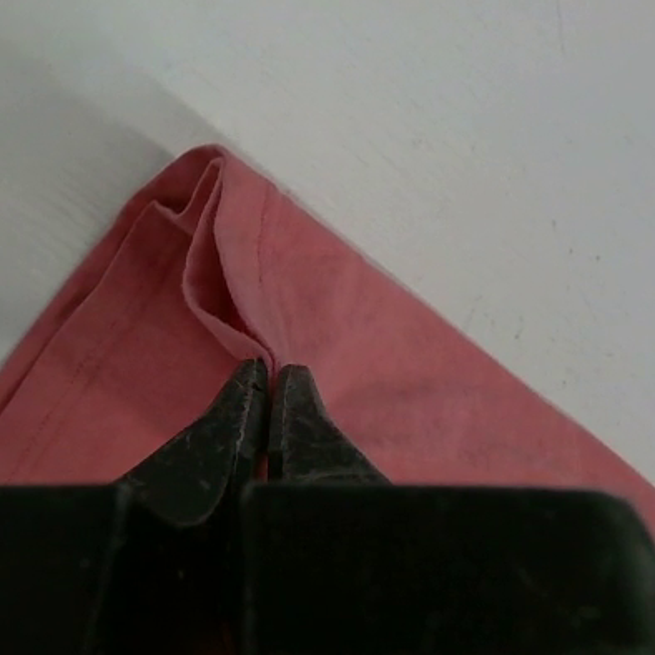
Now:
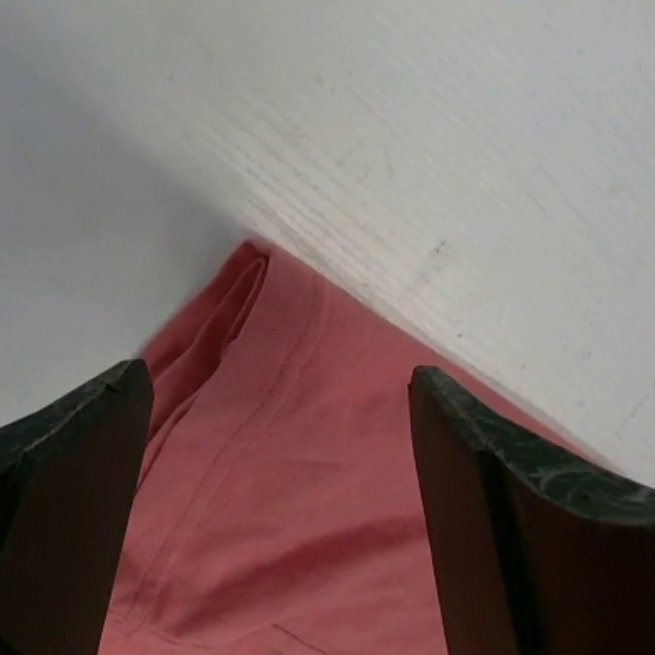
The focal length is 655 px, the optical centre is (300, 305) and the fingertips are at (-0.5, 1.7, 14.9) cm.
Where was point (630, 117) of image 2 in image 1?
[417, 87]
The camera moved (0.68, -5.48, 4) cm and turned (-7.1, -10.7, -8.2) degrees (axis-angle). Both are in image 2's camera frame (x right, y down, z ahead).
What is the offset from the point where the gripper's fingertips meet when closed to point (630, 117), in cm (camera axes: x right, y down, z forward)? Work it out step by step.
Same point in image 1: (417, 87)
Lens distortion: small
Without the rotation = (417, 87) rotated by (7.1, 10.7, 8.2) degrees = (599, 7)
Parallax in y = 7 - 117 = -110 px
Pixels from centre = 7 - 305 = -298 px
Depth = (focal length × move down - pixels from centre × move ahead) / parallax = (655 × (-5.48) - (-298) × 4) / (-110) = (-3589.4 - (-1192)) / (-110) = -2397.4 / (-110) = 21.8 cm
Right of the camera = (x - centre x) × depth / focal length = (630 - 300) × 21.8 / 655 = 11.0 cm
Down from the camera = (y - centre y) × depth / focal length = (117 - 305) × 21.8 / 655 = -6.3 cm
Offset = (right, down, depth) - fingertips = (11.0, -6.3, 21.8) - (-0.5, 1.7, 14.9) = (11.5, -8.0, 6.9) cm
Would the fingertips close on that exact spot? no
